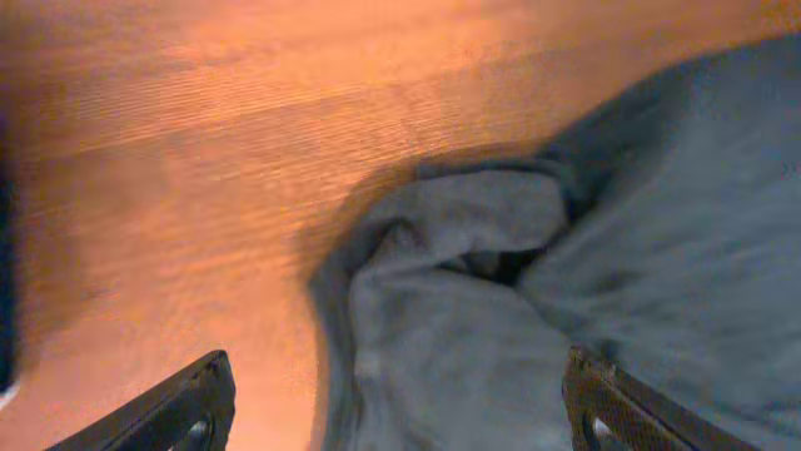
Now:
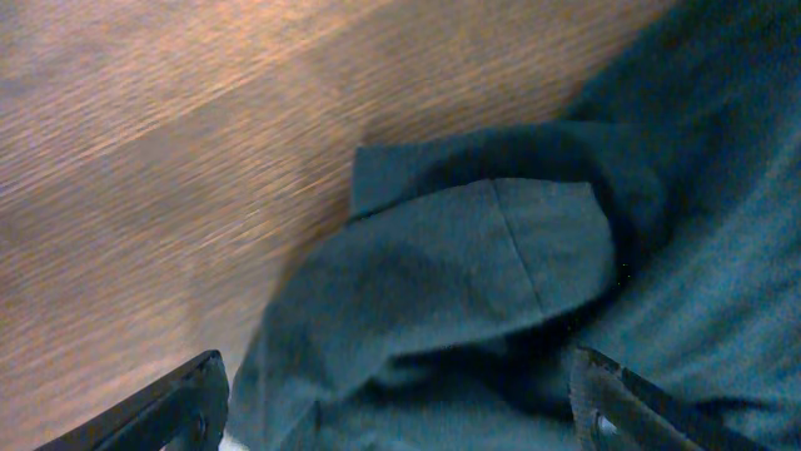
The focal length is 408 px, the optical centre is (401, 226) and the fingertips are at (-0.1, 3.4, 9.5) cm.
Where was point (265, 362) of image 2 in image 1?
[341, 251]
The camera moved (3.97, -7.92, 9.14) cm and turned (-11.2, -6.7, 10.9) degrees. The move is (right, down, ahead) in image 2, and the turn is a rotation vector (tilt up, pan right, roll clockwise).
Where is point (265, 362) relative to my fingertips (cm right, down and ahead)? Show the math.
Same point in image 1: (341, 251)
Lens distortion: small
With the camera's turn undone = (341, 251) rotated by (11.2, 6.7, -10.9) degrees = (387, 178)
Parallax in y = 178 - 362 = -184 px
Pixels from centre = 178 - 226 = -48 px
Depth = (focal length * move down - pixels from centre * move ahead) / parallax = (408 * (-7.92) - (-48) * 9.14) / (-184) = (-3231.36 - (-438.72)) / (-184) = -2792.64 / (-184) = 15.2 cm
Right of the camera = (x - centre x) * depth / focal length = (265 - 401) * 15.2 / 408 = -5.1 cm
Down from the camera = (y - centre y) * depth / focal length = (362 - 226) * 15.2 / 408 = 5.1 cm
From the fingertips = (right, down, depth) - fingertips = (-5.1, 5.1, 15.2) - (-0.1, 3.4, 9.5) = (-5.0, 1.7, 5.7) cm
Would the fingertips close on that exact spot? no
